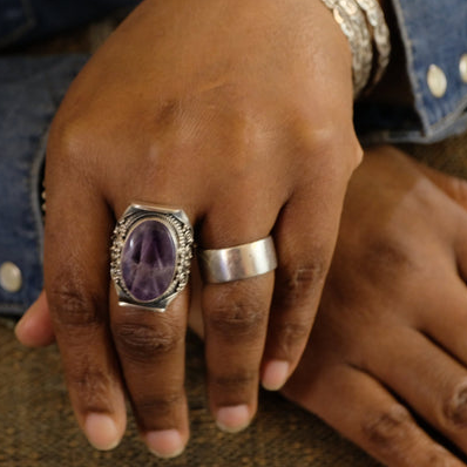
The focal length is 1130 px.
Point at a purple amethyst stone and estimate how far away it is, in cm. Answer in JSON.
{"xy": [148, 259], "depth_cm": 32.4}
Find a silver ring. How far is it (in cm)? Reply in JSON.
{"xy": [150, 256], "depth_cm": 32.4}
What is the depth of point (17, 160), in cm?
41.3
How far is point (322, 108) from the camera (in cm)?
34.1
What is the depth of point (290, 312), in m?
0.350
